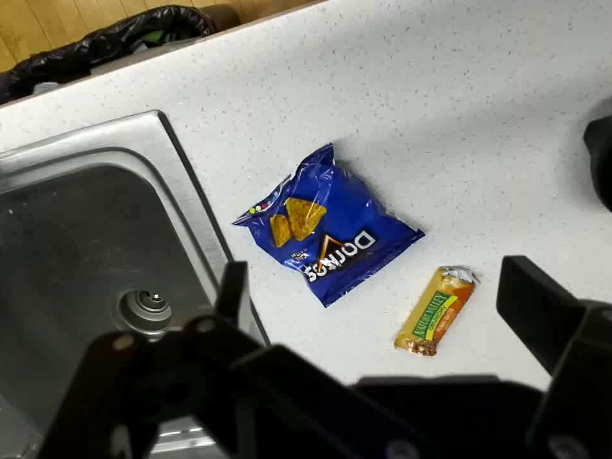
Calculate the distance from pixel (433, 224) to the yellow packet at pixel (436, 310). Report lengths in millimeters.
99 mm.

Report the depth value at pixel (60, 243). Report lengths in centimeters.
67 cm.

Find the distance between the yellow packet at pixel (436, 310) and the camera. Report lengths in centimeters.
52 cm.

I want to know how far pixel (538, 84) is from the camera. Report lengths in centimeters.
42 cm.

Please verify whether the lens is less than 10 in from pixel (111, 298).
Nope.

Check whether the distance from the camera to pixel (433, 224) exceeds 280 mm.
Yep.

